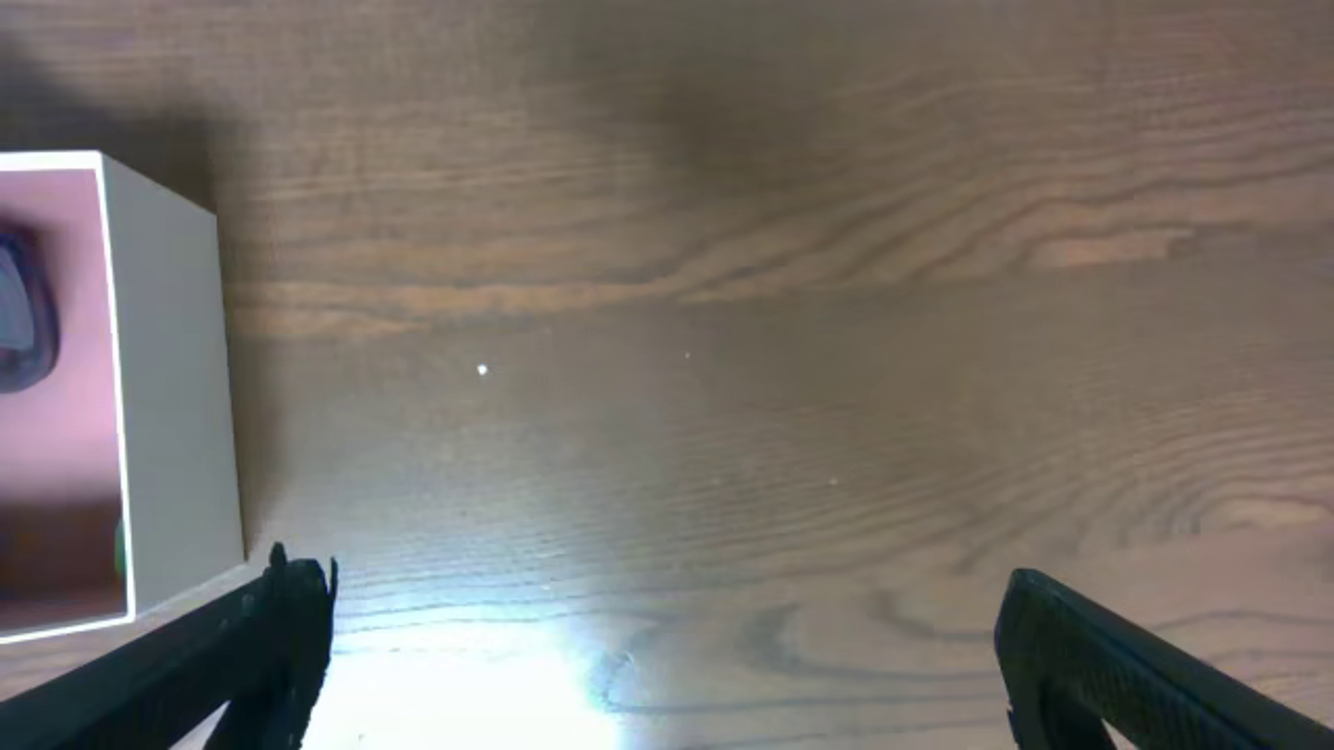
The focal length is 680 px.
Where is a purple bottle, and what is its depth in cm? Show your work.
Location: (34, 361)
Edges: (29, 240), (29, 386)
Apparent span = 386 - 240 = 146 px
Real span: about 7.5 cm
Distance = focal length * real span / apparent span = 680 * 7.5 / 146 = 34.9 cm
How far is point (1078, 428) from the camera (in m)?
0.421
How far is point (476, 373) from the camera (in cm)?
37.5
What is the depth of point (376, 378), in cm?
36.8
